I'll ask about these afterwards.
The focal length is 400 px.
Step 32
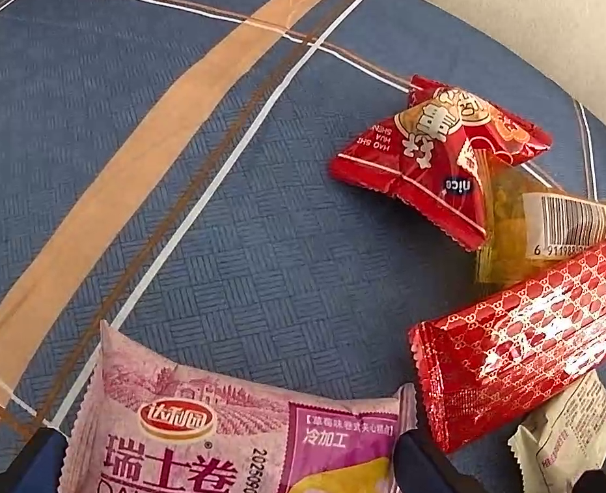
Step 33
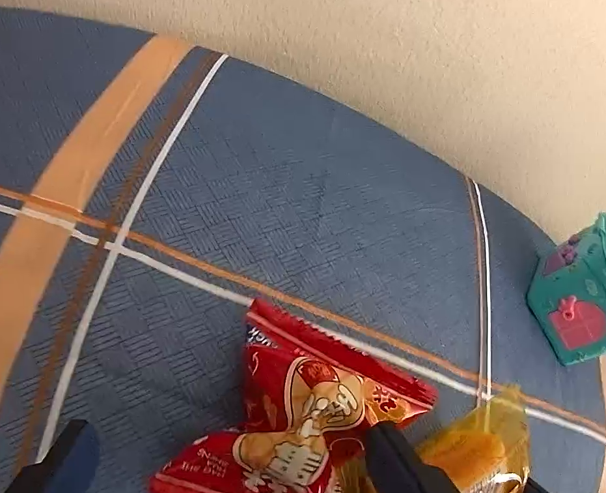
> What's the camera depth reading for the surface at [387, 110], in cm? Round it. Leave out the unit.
29
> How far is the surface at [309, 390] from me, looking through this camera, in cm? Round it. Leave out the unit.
11
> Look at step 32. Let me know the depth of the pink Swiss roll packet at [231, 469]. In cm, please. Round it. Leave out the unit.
8
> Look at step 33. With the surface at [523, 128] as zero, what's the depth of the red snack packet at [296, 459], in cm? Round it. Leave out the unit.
-18
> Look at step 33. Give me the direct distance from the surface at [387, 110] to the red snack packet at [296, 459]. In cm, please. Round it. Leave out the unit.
26
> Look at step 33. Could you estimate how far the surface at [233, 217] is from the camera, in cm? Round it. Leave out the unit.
17
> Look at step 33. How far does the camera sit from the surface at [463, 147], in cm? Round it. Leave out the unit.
31
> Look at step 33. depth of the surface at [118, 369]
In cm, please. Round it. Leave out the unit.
12
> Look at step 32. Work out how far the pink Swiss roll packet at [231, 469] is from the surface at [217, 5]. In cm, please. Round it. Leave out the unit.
25
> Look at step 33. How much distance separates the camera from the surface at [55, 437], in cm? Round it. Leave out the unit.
10
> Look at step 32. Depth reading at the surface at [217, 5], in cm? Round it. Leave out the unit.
22
